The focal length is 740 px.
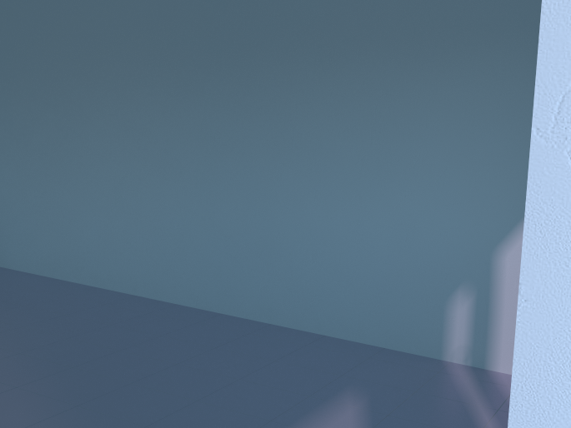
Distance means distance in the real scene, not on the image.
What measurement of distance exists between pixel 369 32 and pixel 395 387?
2.02 m

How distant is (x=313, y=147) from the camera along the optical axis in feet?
14.5

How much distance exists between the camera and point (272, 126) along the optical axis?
4581 millimetres

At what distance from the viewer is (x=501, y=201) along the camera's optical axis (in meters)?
3.89

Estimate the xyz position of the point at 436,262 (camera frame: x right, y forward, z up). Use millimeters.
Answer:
(818, 4043, -265)

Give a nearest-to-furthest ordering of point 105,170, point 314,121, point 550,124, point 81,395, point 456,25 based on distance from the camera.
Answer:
point 550,124
point 81,395
point 456,25
point 314,121
point 105,170

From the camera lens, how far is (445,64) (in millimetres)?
4072

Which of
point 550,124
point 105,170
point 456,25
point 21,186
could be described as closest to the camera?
point 550,124

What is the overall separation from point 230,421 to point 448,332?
4.82ft

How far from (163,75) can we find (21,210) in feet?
5.94

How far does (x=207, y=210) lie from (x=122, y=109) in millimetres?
1011

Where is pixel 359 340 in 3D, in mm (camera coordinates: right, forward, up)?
(432, 4321, -743)

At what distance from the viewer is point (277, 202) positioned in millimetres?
4546

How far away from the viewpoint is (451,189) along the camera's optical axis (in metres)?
4.02

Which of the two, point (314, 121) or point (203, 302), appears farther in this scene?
point (203, 302)

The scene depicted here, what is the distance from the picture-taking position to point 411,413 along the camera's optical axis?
328 centimetres

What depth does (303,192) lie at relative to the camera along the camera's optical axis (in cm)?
445

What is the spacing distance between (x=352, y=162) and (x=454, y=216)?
679 millimetres

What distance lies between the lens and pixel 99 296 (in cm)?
519

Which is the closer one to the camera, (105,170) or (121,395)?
(121,395)

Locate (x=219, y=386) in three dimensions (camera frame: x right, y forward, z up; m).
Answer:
(-0.31, 3.50, -0.83)

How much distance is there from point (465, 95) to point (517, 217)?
712 mm

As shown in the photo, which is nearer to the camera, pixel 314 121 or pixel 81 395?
pixel 81 395
